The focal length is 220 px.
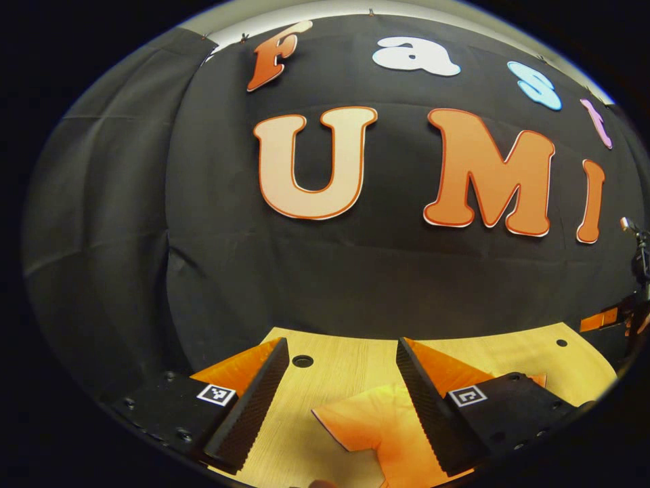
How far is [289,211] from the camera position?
0.550m

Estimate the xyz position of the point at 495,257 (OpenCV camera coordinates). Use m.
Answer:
(0.413, 0.036, 0.408)

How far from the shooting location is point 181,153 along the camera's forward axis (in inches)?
19.55

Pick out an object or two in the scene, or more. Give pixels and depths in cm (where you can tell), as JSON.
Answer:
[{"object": "dark stand", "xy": [644, 271]}, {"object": "wooden table", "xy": [350, 369], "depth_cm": 45.9}]

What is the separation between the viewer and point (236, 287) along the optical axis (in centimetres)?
59.9

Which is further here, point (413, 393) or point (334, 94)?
point (334, 94)

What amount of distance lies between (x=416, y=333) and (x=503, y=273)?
314 mm

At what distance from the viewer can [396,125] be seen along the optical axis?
0.411 metres

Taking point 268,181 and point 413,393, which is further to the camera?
point 268,181

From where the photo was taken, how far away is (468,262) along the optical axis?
441 mm

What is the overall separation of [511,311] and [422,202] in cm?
46.5

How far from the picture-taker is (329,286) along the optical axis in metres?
0.567

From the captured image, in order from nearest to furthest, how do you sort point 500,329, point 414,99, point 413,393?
point 413,393 → point 414,99 → point 500,329

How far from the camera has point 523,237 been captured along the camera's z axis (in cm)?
36.6

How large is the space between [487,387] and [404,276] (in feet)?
1.537

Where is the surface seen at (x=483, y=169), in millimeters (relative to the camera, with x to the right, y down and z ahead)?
(348, -195, 360)

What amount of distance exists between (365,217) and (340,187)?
10.0 cm

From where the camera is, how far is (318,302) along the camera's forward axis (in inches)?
23.24
